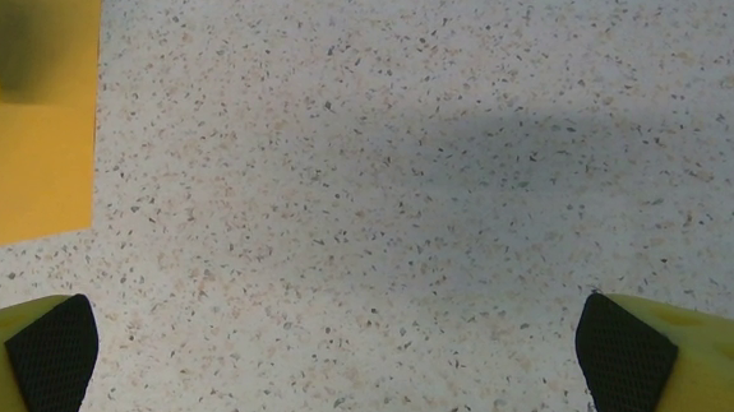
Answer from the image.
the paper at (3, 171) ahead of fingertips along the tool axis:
16.9 cm
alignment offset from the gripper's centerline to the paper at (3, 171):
18.2 cm to the left, then 6.8 cm down
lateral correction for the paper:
18.2 cm to the left
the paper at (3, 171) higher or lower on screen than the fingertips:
higher
